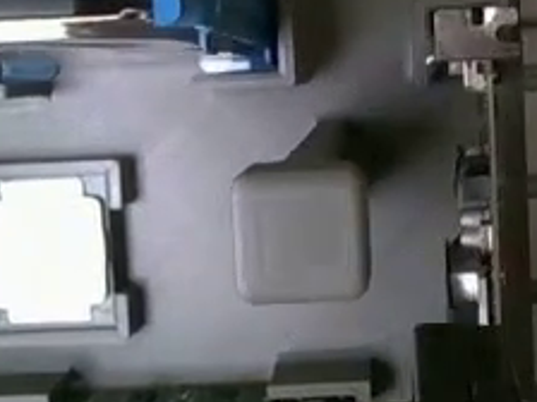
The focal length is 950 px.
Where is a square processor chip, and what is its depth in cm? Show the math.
Location: (53, 250)
Edges: (39, 180), (50, 323)
Apparent size = √((50 − 39)² + (323 − 180)²) = 143 px
Real size ≈ 5.0 cm
Distance = focal length × real size ÷ apparent size = 950 × 5.0 ÷ 143 = 33.2 cm
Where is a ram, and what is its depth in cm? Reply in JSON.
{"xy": [183, 398], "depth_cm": 32.8}
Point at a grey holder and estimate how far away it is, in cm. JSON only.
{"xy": [197, 101], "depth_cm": 33.6}
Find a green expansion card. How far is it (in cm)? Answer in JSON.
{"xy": [487, 195], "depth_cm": 26.6}
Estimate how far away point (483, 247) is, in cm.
27.2
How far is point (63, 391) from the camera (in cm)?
33.0
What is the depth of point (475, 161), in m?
0.279
